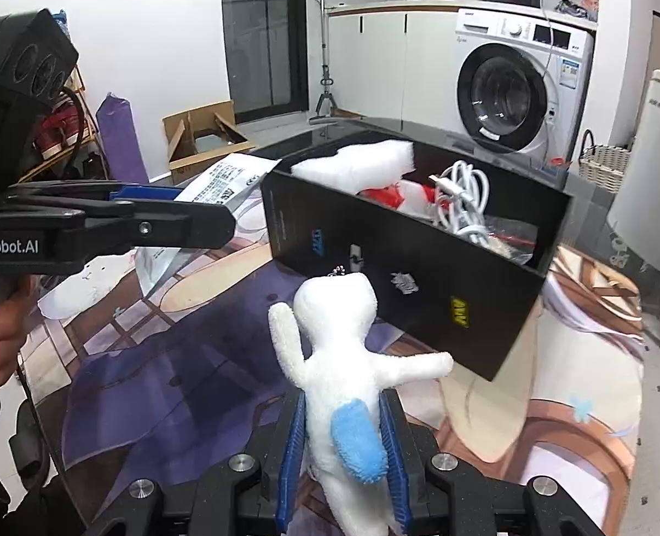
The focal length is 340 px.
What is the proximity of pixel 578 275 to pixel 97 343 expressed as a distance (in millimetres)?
379

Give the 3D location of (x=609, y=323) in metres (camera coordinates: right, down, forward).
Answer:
(0.209, 0.032, 0.185)

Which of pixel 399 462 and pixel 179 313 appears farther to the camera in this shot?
pixel 179 313

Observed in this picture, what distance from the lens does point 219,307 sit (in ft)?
0.695

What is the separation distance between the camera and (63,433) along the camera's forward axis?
0.134 meters

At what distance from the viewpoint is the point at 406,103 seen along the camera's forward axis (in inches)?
68.45

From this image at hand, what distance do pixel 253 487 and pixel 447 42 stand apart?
179.8cm

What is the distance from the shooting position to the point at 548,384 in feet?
0.500

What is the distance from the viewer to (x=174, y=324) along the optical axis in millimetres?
201

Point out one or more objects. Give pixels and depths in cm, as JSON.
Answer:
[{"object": "plush toy", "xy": [347, 377], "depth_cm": 11.2}, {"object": "black box", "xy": [413, 273], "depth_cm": 16.2}]

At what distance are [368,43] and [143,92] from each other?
133.9cm

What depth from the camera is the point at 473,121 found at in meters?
1.262

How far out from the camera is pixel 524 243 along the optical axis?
0.690 feet

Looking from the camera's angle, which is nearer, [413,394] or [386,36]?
[413,394]

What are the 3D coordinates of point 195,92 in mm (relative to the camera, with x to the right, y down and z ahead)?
(-610, -824, 1295)

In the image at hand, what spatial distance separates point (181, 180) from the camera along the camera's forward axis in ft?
3.794

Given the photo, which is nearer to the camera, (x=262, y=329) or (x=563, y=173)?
(x=262, y=329)

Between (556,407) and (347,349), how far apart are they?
12.7 cm
